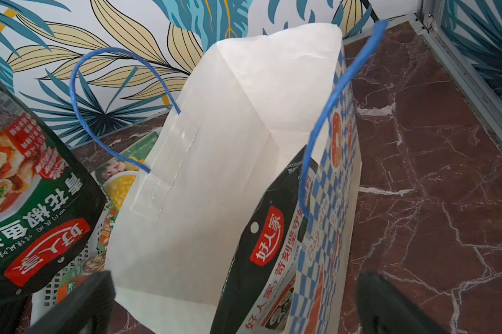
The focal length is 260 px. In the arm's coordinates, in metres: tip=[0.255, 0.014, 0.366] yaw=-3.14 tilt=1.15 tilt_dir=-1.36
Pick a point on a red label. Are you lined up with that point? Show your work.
Red label: at (270, 237)
Going straight down, the gripper lands at: (302, 314)
Offset right in the picture ≈ -0.020 m
Offset up in the picture ≈ 0.053 m
Picture right, in the arm's axes = (cos(yaw), sin(yaw)) = (cos(-3.14), sin(-3.14)) = (-1.000, -0.002)
Picture up, in the arm's axes = (-sin(yaw), cos(yaw)) = (0.002, -1.000)
Move = offset right × picture right + offset up × picture up = -0.020 × (-1.000, -0.002) + 0.053 × (0.002, -1.000) = (0.020, -0.053) m
New position = tip + move = (0.255, 0.014) + (0.020, -0.053) = (0.275, -0.039) m
Length of the move = √(0.020² + (-0.053)²) = 0.057 m
Lined up (within 0.02 m)? 0.057 ≥ 0.02, so no
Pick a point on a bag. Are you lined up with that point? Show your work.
Bag: at (260, 88)
Going straight down, the gripper lands at: (302, 314)
Offset right in the picture ≈ -0.030 m
Offset up in the picture ≈ 0.262 m
Picture right, in the arm's axes = (cos(yaw), sin(yaw)) = (cos(-3.14), sin(-3.14)) = (-1.000, -0.002)
Picture up, in the arm's axes = (-sin(yaw), cos(yaw)) = (0.002, -1.000)
Move = offset right × picture right + offset up × picture up = -0.030 × (-1.000, -0.002) + 0.262 × (0.002, -1.000) = (0.031, -0.262) m
New position = tip + move = (0.255, 0.014) + (0.031, -0.262) = (0.286, -0.248) m
Length of the move = √(0.031² + (-0.262)²) = 0.264 m
Lined up (within 0.02 m)? 0.264 ≥ 0.02, so no
